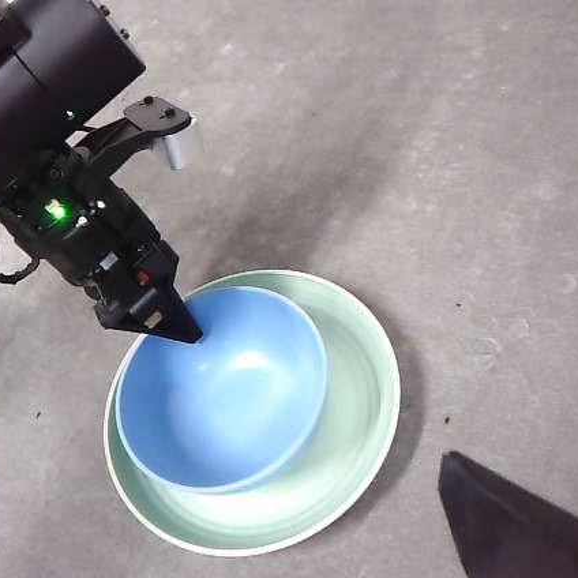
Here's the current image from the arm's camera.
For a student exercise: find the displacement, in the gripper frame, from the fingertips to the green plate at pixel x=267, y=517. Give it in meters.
Right by 0.032 metres, then down by 0.171 metres, then forward by 0.201 metres.
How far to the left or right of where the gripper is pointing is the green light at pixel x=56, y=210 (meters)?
Left by 0.080 metres.
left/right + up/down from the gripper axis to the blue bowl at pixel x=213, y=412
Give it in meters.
Left by 0.001 metres, then down by 0.132 metres.
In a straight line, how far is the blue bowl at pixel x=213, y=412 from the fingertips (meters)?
0.291 metres.
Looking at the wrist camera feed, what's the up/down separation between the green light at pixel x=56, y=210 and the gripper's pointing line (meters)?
Up by 0.014 metres.
